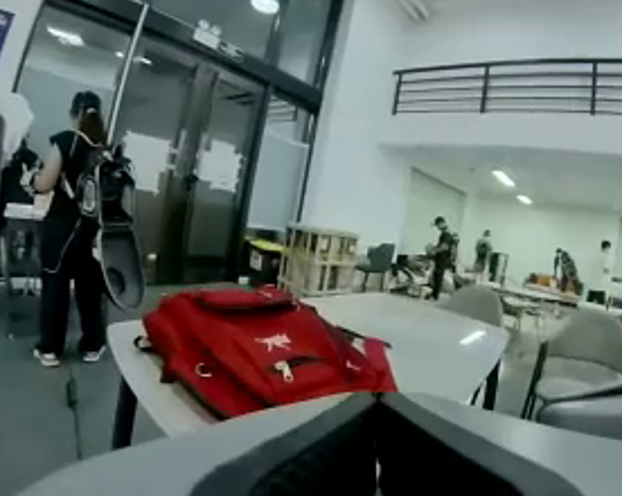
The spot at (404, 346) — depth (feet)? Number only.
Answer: 2.9
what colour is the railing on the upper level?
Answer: black
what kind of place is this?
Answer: a large indoor room with tables and chairs
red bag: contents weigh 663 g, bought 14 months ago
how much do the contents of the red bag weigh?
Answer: the contents of the red bag weigh 663 g.
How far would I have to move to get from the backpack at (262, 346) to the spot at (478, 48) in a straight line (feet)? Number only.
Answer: 17.7
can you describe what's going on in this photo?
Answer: a red bag lies on a white table in a bright, high-ceilinged room, with grey chairs nearby. someone in dark clothes stands on the left near tall glass doors, facing away from the camera. a few more people are in the background on the right, below a balcony with a black railing.
